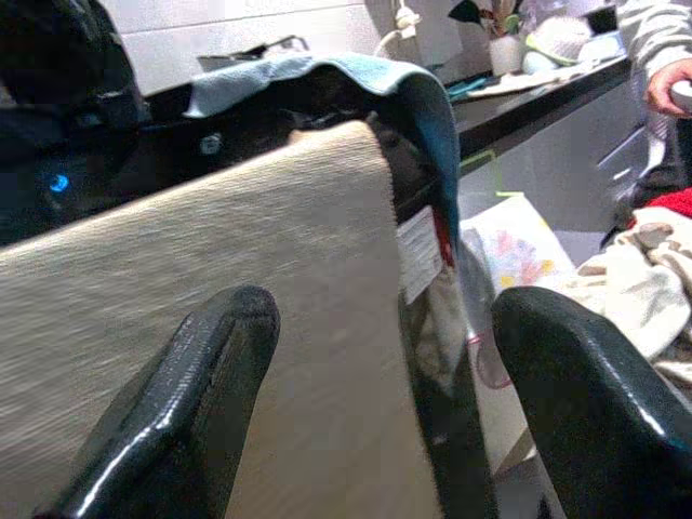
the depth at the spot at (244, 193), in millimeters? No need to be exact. about 192 millimetres
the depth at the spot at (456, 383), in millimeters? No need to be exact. about 388 millimetres
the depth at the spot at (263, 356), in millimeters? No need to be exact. about 96 millimetres
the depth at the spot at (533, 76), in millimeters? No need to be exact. about 1202 millimetres
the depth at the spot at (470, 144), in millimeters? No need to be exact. about 741 millimetres
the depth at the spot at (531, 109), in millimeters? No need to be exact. about 869 millimetres
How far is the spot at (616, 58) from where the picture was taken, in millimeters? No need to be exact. about 1163 millimetres
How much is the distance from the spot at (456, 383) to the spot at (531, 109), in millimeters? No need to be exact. about 688 millimetres
